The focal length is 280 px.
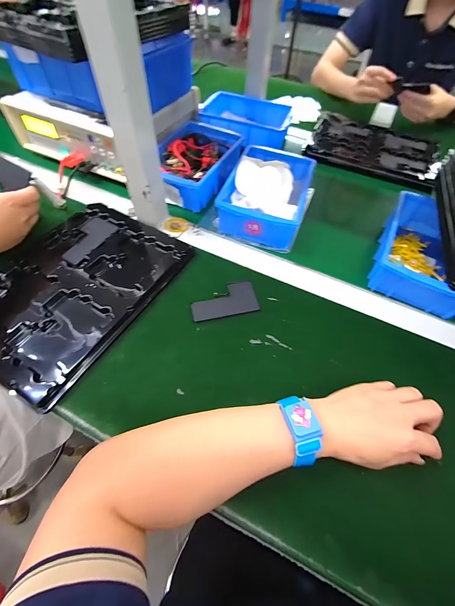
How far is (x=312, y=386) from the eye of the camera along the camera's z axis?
13.30 inches

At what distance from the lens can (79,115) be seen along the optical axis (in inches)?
18.64

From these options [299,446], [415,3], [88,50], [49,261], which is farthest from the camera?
[415,3]

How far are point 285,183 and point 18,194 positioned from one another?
399mm

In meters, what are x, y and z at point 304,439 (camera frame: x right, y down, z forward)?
(0.069, 0.122, 0.245)

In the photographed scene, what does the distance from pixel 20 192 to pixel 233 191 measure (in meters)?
0.314

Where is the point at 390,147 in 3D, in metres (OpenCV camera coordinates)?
(0.388, -0.370, 0.653)

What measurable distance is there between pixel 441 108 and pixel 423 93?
0.060 meters

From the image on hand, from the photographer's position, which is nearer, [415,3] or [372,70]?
[372,70]

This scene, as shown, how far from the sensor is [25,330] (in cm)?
34.5

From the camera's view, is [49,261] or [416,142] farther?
[416,142]

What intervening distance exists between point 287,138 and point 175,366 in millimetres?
627

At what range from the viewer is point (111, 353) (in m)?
0.343

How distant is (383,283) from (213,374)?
28.0 cm

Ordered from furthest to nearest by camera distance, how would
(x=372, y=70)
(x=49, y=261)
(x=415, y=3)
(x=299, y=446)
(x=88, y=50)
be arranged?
1. (x=415, y=3)
2. (x=372, y=70)
3. (x=49, y=261)
4. (x=88, y=50)
5. (x=299, y=446)

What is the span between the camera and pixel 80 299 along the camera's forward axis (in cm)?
37.9

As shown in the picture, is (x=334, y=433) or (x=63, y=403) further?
(x=63, y=403)

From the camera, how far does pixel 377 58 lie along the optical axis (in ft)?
2.700

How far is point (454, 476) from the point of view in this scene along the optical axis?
0.967 feet

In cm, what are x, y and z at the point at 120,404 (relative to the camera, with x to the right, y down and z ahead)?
(-12.2, 11.6, 31.5)

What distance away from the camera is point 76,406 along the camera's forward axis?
309mm

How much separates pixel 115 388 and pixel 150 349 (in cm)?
6.0

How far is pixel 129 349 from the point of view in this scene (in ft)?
1.143
